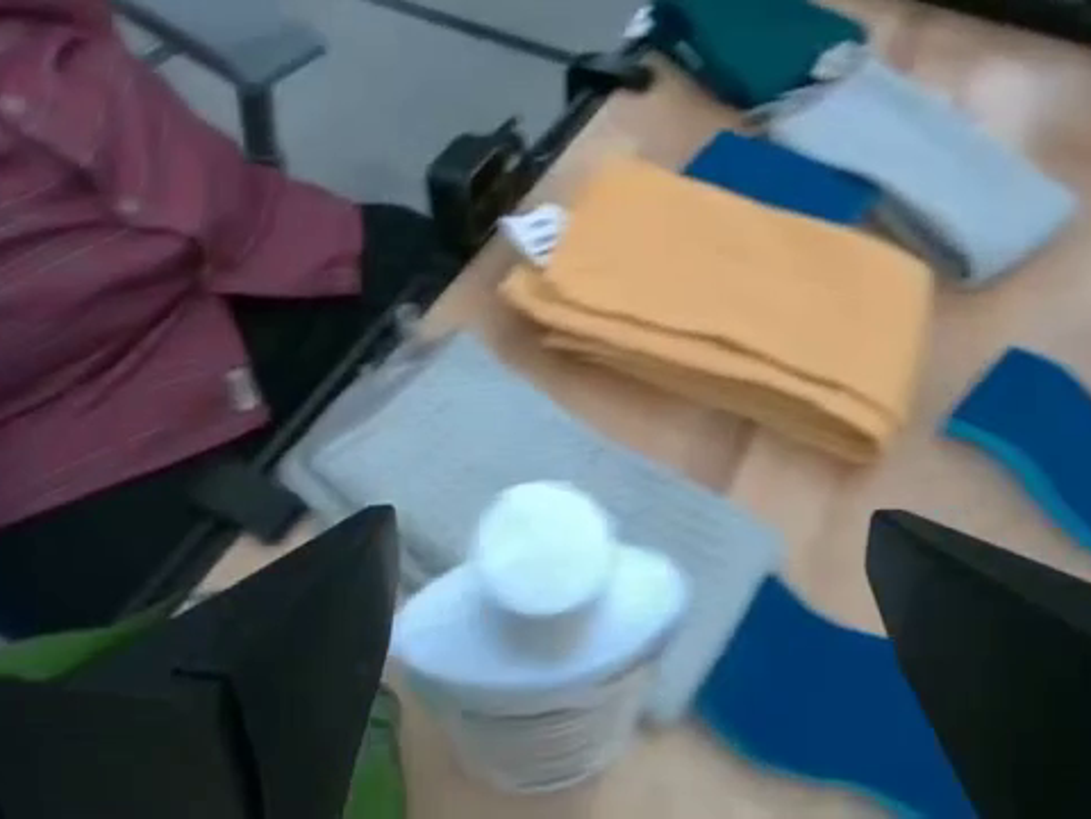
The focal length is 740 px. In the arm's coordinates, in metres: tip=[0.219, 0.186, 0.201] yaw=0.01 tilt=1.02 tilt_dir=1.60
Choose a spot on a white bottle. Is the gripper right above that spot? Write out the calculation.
White bottle: pixel (537, 695)
Going straight down, the gripper lands at: (614, 804)
Gap right in the picture ≈ -0.023 m
Gap up in the picture ≈ 0.007 m
Picture right, in the arm's axes = (cos(yaw), sin(yaw)) = (cos(0.01), sin(0.01)) = (1.000, 0.010)
Picture up, in the arm's axes = (-sin(yaw), cos(yaw)) = (-0.010, 1.000)
Move = gap right · picture right + gap up · picture up = -0.023 · (1.000, 0.010) + 0.007 · (-0.010, 1.000) = (-0.023, 0.007) m
New position = tip + move = (0.219, 0.186) + (-0.023, 0.007) = (0.196, 0.193) m
Length of the move = √((-0.023)² + 0.007²) = 0.024 m
Lined up (within 0.02 m)? 0.024 ≥ 0.02, so no
